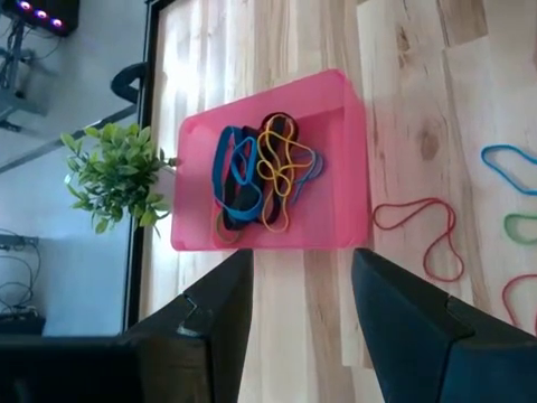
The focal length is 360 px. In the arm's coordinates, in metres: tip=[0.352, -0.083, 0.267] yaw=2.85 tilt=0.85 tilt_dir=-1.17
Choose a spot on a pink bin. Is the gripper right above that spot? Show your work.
Pink bin: at (330, 213)
Going straight down, the gripper lands at: (470, 290)
Gap right in the image: about -0.134 m
Gap up in the image: about 0.090 m
Image right, in the arm's axes = (cos(yaw), sin(yaw)) = (cos(2.85), sin(2.85)) = (-0.958, 0.287)
Image up, in the arm's axes = (-sin(yaw), cos(yaw)) = (-0.287, -0.958)
Move = gap right * image right + gap up * image up = -0.134 * (-0.958, 0.287) + 0.090 * (-0.287, -0.958) = (0.103, -0.125) m
Goal = tip + move = (0.352, -0.083) + (0.103, -0.125) = (0.455, -0.208) m
Length of the move = sqrt(0.103^2 + (-0.125)^2) = 0.162 m
Lined up (within 0.02 m)? 0.162 >= 0.02, so no
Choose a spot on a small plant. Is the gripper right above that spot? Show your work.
Small plant: at (115, 169)
Going straight down, the gripper lands at: (470, 290)
Gap right in the image: about -0.371 m
Gap up in the image: about 0.157 m
Image right, in the arm's axes = (cos(yaw), sin(yaw)) = (cos(2.85), sin(2.85)) = (-0.958, 0.287)
Image up, in the arm's axes = (-sin(yaw), cos(yaw)) = (-0.287, -0.958)
Move = gap right * image right + gap up * image up = -0.371 * (-0.958, 0.287) + 0.157 * (-0.287, -0.958) = (0.310, -0.257) m
Goal = tip + move = (0.352, -0.083) + (0.310, -0.257) = (0.662, -0.340) m
Length of the move = sqrt(0.310^2 + (-0.257)^2) = 0.403 m
Lined up (within 0.02 m)? 0.403 >= 0.02, so no
